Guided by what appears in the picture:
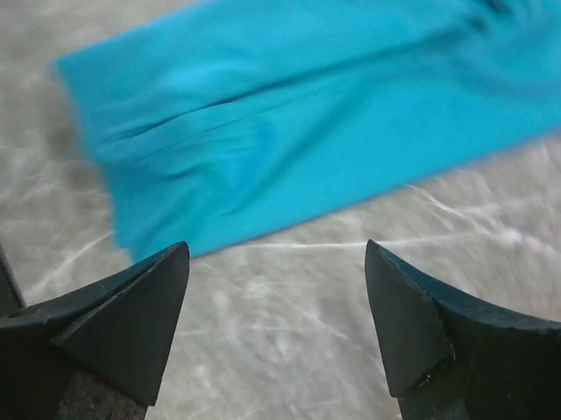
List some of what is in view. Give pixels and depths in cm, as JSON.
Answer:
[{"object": "teal-blue t-shirt", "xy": [307, 114], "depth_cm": 30.0}]

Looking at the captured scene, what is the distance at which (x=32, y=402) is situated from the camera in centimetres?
6.3

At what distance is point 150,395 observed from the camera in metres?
0.108

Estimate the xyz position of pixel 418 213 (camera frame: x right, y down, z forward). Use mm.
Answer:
(114, 5, 300)

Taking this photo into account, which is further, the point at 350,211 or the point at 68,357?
the point at 350,211

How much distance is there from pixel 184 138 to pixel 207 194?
0.177ft

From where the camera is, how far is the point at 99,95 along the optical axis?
31.1cm

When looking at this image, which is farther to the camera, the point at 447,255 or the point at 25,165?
the point at 25,165

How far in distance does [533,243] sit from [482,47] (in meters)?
0.174

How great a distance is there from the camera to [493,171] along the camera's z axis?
0.973ft

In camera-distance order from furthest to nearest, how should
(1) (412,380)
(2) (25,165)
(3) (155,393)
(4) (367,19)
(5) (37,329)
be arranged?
(2) (25,165) > (4) (367,19) > (3) (155,393) > (1) (412,380) > (5) (37,329)

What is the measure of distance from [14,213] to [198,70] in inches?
8.65

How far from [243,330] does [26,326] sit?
0.867ft

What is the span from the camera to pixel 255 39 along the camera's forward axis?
303 mm

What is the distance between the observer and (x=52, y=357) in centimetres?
6.4

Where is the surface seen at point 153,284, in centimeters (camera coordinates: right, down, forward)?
(-4.3, 2.5, 11.0)

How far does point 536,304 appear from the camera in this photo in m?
0.295

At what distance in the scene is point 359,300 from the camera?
0.304 m
